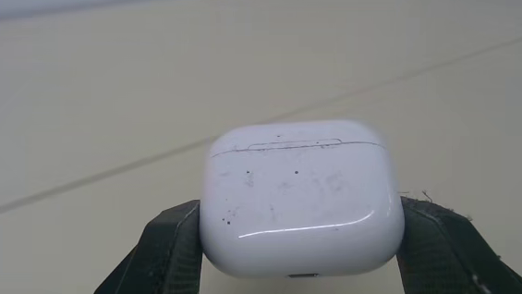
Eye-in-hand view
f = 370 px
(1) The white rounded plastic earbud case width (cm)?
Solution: approx. 4.8 cm
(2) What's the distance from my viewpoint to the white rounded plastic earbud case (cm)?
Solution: approx. 8.5 cm
